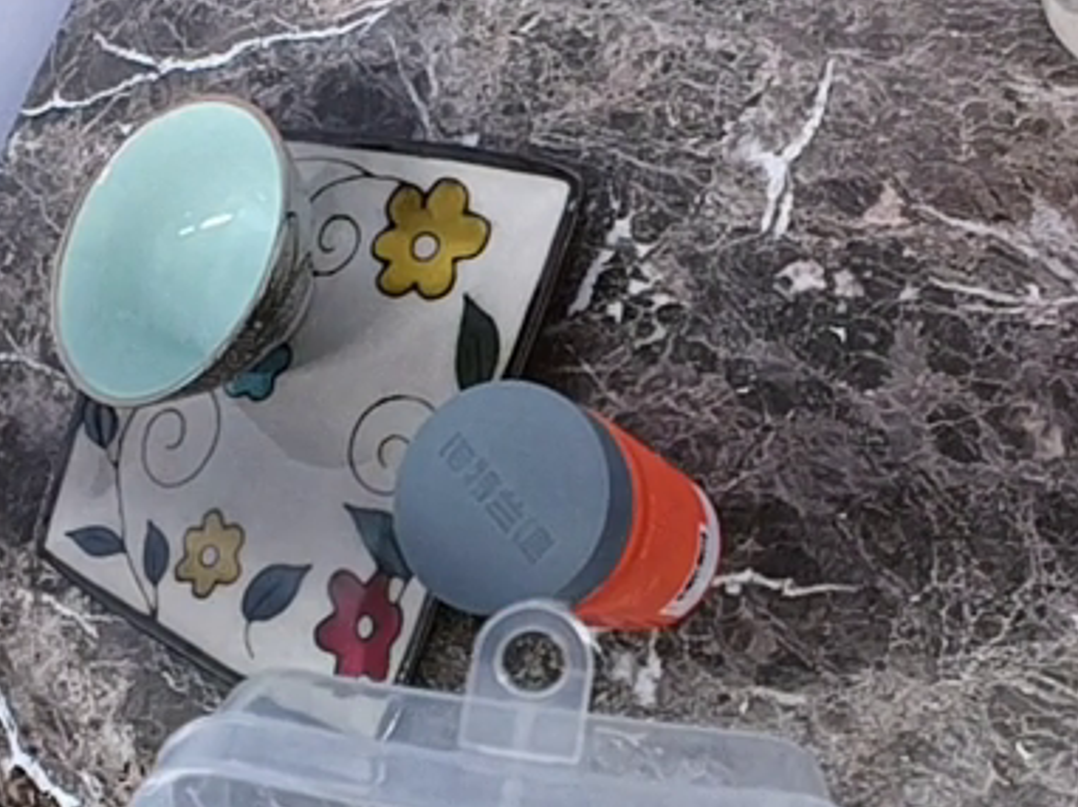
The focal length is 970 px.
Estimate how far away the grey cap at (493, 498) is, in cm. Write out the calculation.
Physical span ≈ 5.2 cm
Edges: (396, 498), (630, 498)
Span in pixels = 630 - 396 = 234 px
Depth = focal length * physical span / span in pixels = 970 * 5.2 / 234 = 21.6 cm
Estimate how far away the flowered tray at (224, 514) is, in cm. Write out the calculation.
Physical span ≈ 20.7 cm
Edges: (200, 660), (389, 149)
Span in pixels = sqrt((389 - 200)^2 + (660 - 149)^2) = 545 px
Depth = focal length * physical span / span in pixels = 970 * 20.7 / 545 = 36.8 cm
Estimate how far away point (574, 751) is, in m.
0.082
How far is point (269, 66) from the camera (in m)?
0.426
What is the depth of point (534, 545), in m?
0.200
